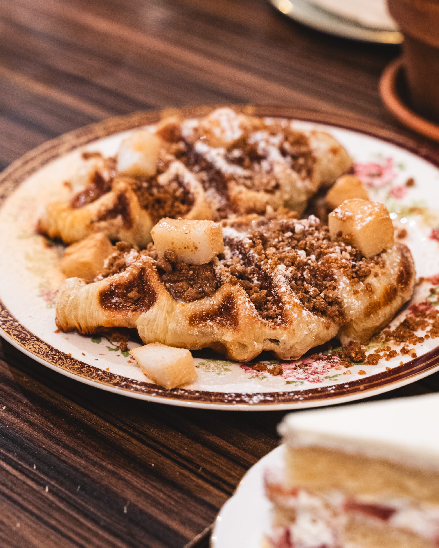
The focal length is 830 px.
Q1. Using depth, how far is the croissant waffle pastry at pixel (245, 292) from the spot at (301, 401)?
A1. ~5.5 cm

Q2. Distance, the spot at (368, 360) to the spot at (236, 210)?
A2. ~10.8 cm

Q3. Is the croissant waffle pastry at pixel (245, 292) at less than 24 cm from the camera? Write 1 for yes and 0 for no.
A3. 0

Q4. the depth at the spot at (301, 401)?
A4. ~30.4 cm

Q5. Which is the more faraway one, the spot at (236, 210) or the spot at (368, 360)?
A5. the spot at (236, 210)

